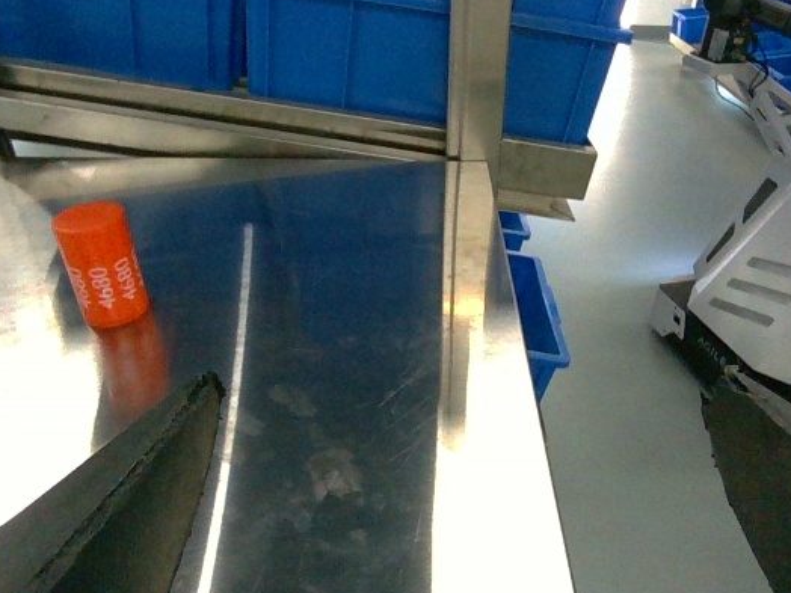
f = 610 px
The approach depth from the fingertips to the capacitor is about 282 millimeters.
